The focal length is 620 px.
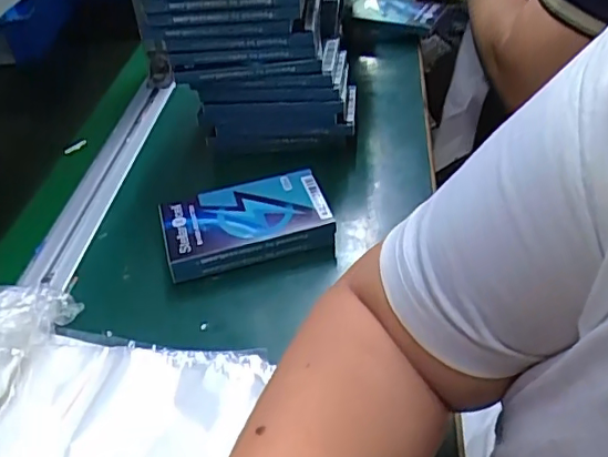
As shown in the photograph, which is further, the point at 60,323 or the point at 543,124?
the point at 60,323

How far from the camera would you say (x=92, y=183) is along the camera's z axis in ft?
1.98

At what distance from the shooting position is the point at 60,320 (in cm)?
43.4

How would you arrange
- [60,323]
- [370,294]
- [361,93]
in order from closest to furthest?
[370,294]
[60,323]
[361,93]

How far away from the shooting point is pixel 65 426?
0.38 meters

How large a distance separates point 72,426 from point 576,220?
31.7cm

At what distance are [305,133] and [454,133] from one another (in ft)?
1.58

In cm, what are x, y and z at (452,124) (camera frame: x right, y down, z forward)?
(23.7, -16.6, 98.6)

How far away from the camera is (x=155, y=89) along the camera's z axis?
2.510 feet

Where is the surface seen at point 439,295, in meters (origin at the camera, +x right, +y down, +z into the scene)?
(0.055, 0.027, 0.252)

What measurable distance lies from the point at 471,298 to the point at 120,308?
0.32m

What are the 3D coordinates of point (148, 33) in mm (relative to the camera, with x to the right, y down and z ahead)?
(-138, -173, 548)

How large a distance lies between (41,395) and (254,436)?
0.683ft

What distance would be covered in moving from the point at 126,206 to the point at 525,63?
0.42 meters

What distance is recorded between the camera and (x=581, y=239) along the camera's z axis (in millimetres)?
206

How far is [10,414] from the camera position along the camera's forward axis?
1.236ft

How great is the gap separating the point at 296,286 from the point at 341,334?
0.21 metres

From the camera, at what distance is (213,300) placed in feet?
1.57

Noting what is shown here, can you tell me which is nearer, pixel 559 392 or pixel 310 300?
pixel 559 392

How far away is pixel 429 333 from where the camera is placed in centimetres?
25.8

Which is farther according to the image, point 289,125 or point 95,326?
point 289,125

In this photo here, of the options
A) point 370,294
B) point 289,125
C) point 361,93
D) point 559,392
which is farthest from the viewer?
point 361,93

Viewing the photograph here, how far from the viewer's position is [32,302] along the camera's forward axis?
1.391 ft
